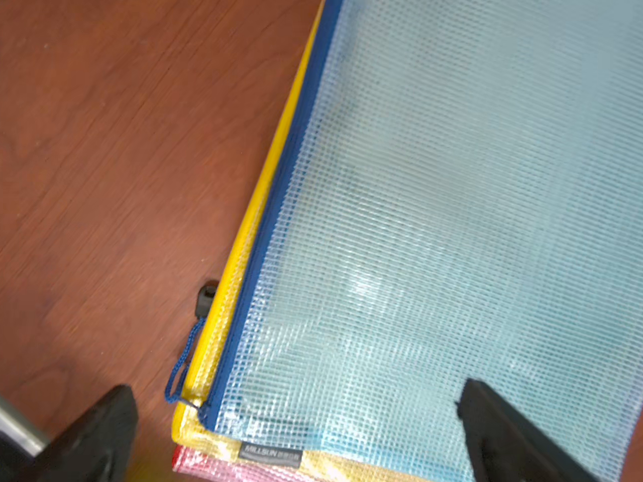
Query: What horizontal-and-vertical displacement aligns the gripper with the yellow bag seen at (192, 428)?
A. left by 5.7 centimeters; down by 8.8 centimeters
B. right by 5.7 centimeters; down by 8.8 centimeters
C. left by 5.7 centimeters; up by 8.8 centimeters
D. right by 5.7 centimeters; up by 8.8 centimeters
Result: A. left by 5.7 centimeters; down by 8.8 centimeters
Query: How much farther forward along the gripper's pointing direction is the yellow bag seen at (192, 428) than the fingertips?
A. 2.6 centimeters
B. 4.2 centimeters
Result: B. 4.2 centimeters
